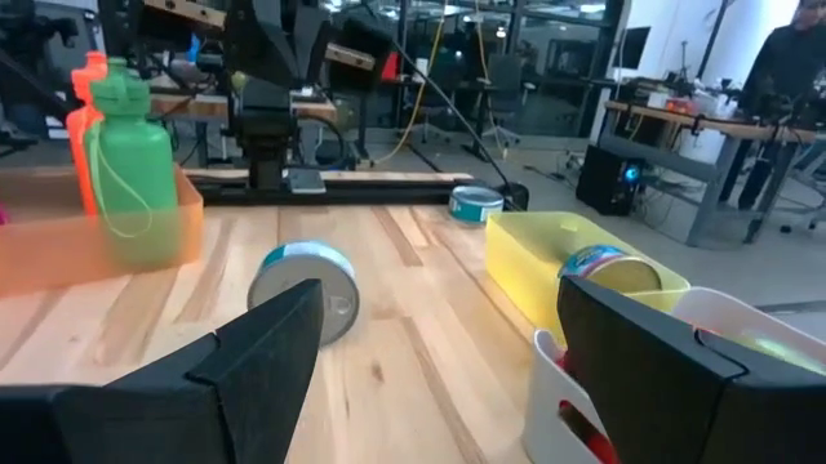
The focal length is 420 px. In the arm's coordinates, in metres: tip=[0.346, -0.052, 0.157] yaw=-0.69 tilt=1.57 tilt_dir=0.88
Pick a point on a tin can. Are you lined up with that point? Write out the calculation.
Tin can: pixel (600, 263)
Going straight down, the gripper lands: below the picture
Gap right in the picture ≈ 0.162 m
Gap up in the picture ≈ 0.235 m
Picture right, in the arm's axes = (cos(yaw), sin(yaw)) = (cos(-0.69), sin(-0.69)) = (0.771, -0.637)
Picture up, in the arm's axes = (-sin(yaw), cos(yaw)) = (0.637, 0.771)
Move = gap right × picture right + gap up × picture up = 0.162 × (0.771, -0.637) + 0.235 × (0.637, 0.771) = (0.275, 0.078) m
New position = tip + move = (0.346, -0.052) + (0.275, 0.078) = (0.621, 0.026) m
Length of the move = √(0.275² + 0.078²) = 0.286 m
Lined up (within 0.02 m)? 0.286 ≥ 0.02, so no
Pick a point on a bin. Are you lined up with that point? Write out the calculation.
Bin: pixel (534, 239)
Going straight down, the gripper lands: below the picture
Gap right in the picture ≈ 0.152 m
Gap up in the picture ≈ 0.385 m
Picture right, in the arm's axes = (cos(yaw), sin(yaw)) = (cos(-0.69), sin(-0.69)) = (0.771, -0.637)
Picture up, in the arm's axes = (-sin(yaw), cos(yaw)) = (0.637, 0.771)
Move = gap right × picture right + gap up × picture up = 0.152 × (0.771, -0.637) + 0.385 × (0.637, 0.771) = (0.362, 0.200) m
New position = tip + move = (0.346, -0.052) + (0.362, 0.200) = (0.708, 0.148) m
Length of the move = √(0.362² + 0.200²) = 0.414 m
Lined up (within 0.02 m)? 0.414 ≥ 0.02, so no
